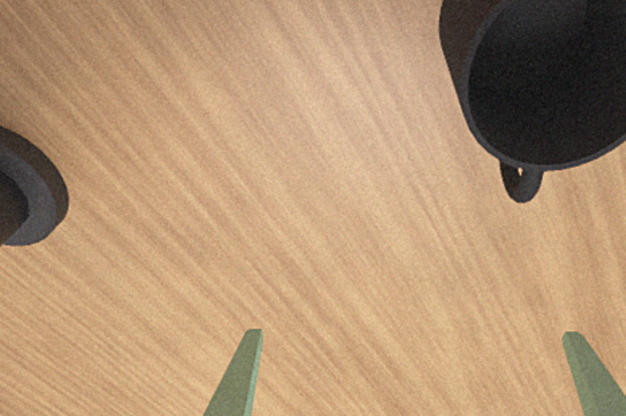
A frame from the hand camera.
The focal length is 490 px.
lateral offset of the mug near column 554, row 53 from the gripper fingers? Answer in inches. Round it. Right by 4 inches.
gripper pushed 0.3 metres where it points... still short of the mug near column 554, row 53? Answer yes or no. No.
